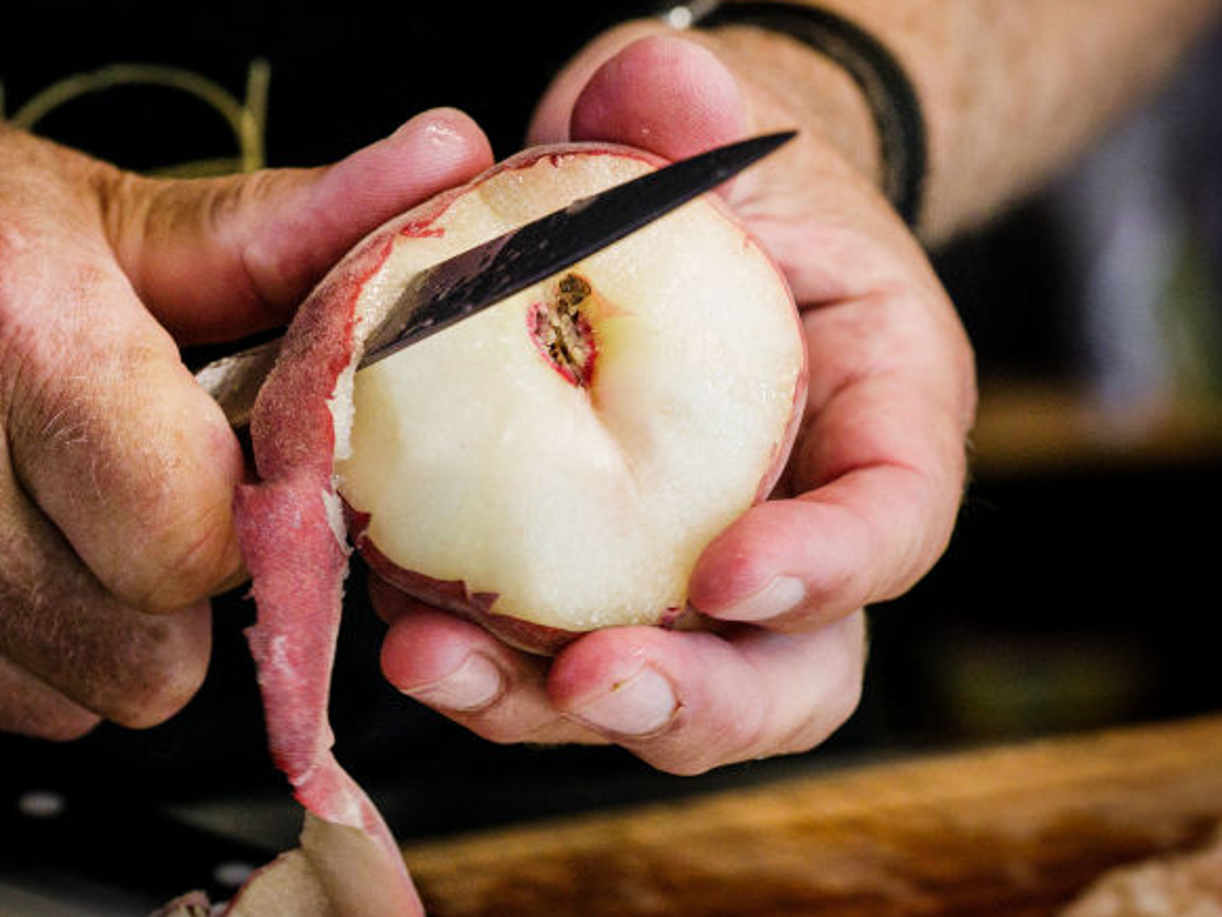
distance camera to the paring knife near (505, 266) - 37.5 centimetres
